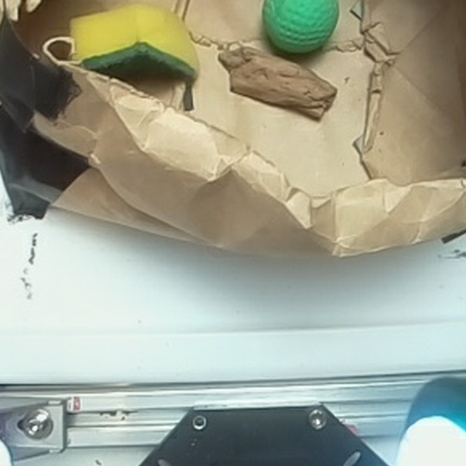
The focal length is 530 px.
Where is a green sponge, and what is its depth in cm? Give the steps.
Position in the image: (137, 39)
Edges: (70, 36), (195, 47)
Span in pixels = √((195 - 70)² + (47 - 36)²) = 125 px
Real span ≈ 6.6 cm
Depth = focal length × real span / span in pixels = 530 × 6.6 / 125 = 28.0 cm
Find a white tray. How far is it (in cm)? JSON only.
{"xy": [232, 314], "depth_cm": 29.0}
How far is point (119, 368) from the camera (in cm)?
29.0
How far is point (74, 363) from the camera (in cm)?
29.1
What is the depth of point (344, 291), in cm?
28.9
